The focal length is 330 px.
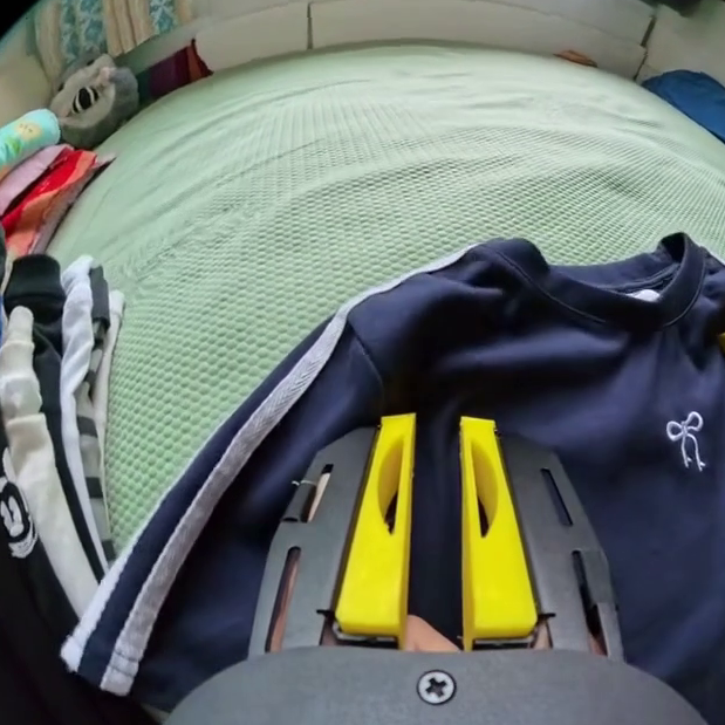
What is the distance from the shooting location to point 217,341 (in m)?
0.238

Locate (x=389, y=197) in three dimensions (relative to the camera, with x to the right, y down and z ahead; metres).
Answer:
(0.019, -0.158, 0.303)

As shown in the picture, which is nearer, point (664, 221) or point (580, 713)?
point (580, 713)

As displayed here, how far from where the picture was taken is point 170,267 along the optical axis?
299mm

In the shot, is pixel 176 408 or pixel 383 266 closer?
pixel 176 408

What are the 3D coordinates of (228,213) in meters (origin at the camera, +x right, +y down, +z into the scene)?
(-0.143, -0.158, 0.328)

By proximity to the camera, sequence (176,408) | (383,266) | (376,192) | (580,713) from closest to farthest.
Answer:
1. (580,713)
2. (176,408)
3. (383,266)
4. (376,192)

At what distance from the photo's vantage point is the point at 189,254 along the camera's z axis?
0.302 metres

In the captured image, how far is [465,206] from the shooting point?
0.935 feet

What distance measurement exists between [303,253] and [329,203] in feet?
0.231

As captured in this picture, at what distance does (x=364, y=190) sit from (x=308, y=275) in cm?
12.1

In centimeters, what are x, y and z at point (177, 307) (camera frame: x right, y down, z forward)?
(-15.7, -5.2, 26.5)

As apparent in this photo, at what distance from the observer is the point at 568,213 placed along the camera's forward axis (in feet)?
0.909

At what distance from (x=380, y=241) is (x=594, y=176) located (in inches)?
11.69

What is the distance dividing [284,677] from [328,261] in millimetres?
260

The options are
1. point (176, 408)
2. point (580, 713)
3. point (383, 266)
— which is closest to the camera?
point (580, 713)

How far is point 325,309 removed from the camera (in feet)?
0.784

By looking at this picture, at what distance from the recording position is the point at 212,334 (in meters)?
0.242

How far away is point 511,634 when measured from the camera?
4.7 cm

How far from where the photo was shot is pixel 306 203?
30.9 centimetres

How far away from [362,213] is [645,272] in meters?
0.264

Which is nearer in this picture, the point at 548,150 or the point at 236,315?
the point at 236,315

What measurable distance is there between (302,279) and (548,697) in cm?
26.7
